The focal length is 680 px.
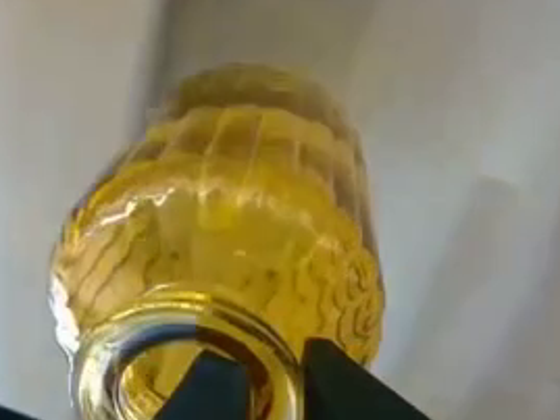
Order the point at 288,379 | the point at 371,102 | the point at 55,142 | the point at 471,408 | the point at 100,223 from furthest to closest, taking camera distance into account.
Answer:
the point at 471,408
the point at 371,102
the point at 55,142
the point at 100,223
the point at 288,379

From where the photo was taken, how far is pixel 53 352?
231 mm

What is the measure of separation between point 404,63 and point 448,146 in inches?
1.20

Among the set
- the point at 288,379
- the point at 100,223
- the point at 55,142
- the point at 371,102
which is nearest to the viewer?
the point at 288,379

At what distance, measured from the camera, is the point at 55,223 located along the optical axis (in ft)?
0.691

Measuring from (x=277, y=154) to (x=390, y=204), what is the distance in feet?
0.399

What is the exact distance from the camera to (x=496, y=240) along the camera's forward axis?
0.235 m

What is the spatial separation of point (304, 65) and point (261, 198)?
0.404 ft

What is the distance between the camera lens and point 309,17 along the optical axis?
0.218 m

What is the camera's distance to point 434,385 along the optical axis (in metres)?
0.261

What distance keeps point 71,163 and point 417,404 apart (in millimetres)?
161

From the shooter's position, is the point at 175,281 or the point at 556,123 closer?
the point at 175,281

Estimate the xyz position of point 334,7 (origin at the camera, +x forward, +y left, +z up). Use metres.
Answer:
(0.216, -0.016, 0.063)

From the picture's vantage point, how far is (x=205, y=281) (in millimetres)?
106

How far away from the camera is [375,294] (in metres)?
0.123

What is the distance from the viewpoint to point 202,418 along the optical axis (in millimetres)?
73

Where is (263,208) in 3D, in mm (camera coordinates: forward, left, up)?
(110, 3, 0)

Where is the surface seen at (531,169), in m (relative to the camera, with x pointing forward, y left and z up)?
(0.224, -0.080, 0.013)

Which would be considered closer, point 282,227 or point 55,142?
point 282,227

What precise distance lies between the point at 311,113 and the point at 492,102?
9.5 centimetres

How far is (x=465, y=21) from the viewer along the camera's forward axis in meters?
0.211
